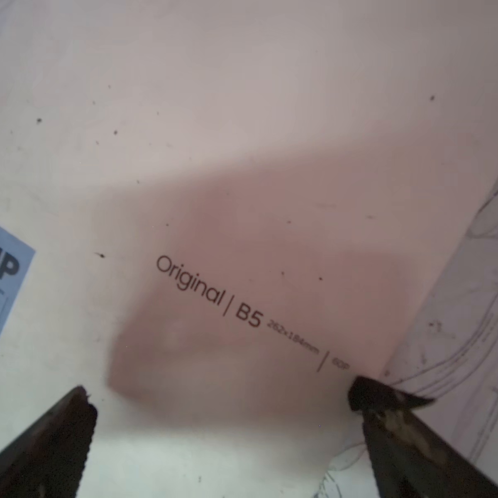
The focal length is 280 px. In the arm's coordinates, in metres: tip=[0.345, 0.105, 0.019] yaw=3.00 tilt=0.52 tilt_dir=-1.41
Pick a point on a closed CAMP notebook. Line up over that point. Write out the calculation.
Closed CAMP notebook: pixel (222, 173)
Spot straight below the gripper: (231, 387)
Gap right in the picture ~ -0.004 m
Gap up in the picture ~ 0.075 m
Picture right, in the arm's axes = (cos(yaw), sin(yaw)) = (cos(3.00), sin(3.00)) = (-0.990, 0.141)
Picture up, in the arm's axes = (-sin(yaw), cos(yaw)) = (-0.141, -0.990)
Move = gap right * picture right + gap up * picture up = -0.004 * (-0.990, 0.141) + 0.075 * (-0.141, -0.990) = (-0.007, -0.075) m
Target = tip + move = (0.345, 0.105) + (-0.007, -0.075) = (0.338, 0.030) m
Distance to move = sqrt((-0.007)**2 + (-0.075)**2) = 0.075 m
Lined up before the move (within 0.02 m)? 0.075 >= 0.02, so no
